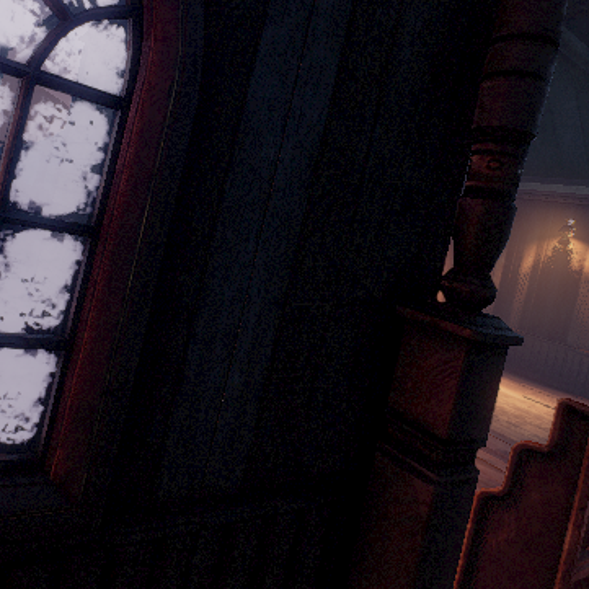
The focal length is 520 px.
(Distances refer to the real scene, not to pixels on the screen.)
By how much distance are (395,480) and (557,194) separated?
445 inches

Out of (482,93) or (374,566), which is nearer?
(482,93)

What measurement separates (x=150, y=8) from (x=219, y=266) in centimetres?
82

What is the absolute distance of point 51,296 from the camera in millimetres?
6320

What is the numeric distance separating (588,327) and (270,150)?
37.4ft

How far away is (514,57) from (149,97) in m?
1.49

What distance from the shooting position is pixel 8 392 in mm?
6381

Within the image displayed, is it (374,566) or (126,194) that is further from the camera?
(374,566)

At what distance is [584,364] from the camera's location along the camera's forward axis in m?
11.5

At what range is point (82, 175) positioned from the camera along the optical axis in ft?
19.7

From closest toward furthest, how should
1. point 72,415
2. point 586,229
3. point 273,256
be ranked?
point 72,415 < point 273,256 < point 586,229

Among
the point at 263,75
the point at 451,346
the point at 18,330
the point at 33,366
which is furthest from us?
the point at 18,330

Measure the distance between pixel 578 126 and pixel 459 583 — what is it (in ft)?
33.3

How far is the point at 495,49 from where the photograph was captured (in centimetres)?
211

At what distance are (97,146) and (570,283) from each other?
394 inches

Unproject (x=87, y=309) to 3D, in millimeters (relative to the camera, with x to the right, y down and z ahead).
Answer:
(-585, 39, 1423)

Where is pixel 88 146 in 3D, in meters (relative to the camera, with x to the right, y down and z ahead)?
(-2.57, -1.84, 6.02)

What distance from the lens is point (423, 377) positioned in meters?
2.22

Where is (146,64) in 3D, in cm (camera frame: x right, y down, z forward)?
(-41, -64, 134)

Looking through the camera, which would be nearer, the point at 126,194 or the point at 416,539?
the point at 126,194

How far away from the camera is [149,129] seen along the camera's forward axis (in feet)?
4.50

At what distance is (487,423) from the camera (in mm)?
2292

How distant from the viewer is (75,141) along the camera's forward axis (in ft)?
20.9
